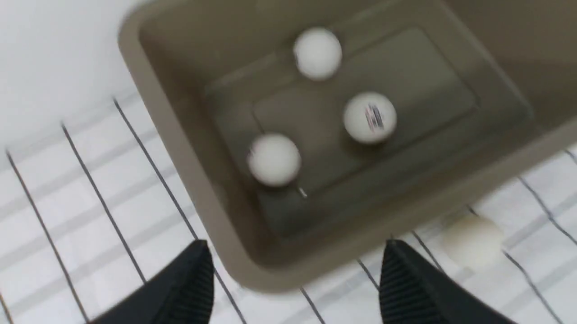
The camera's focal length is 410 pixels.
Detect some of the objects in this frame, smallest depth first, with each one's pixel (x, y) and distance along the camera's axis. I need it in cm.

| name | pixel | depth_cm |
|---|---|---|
| cream round object | [473, 242] | 29.5 |
| white ball | [273, 159] | 30.2 |
| white ball | [370, 118] | 31.6 |
| white ball | [318, 51] | 33.0 |
| brown plastic bin | [482, 92] | 35.4 |

